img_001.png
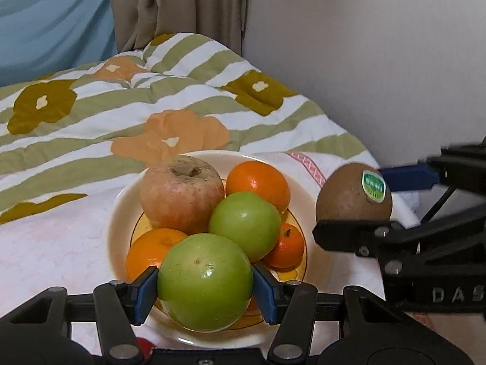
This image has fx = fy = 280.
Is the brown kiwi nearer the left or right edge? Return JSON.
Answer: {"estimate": "right"}
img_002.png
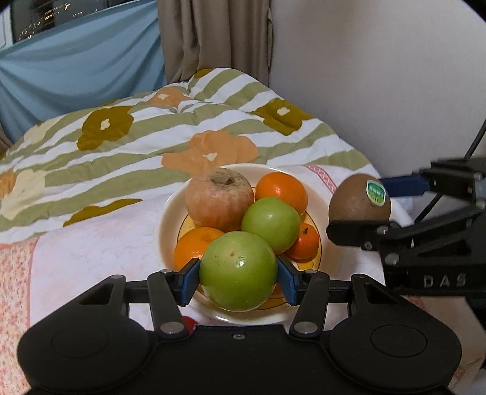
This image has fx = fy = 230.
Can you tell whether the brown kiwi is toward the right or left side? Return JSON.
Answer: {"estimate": "right"}
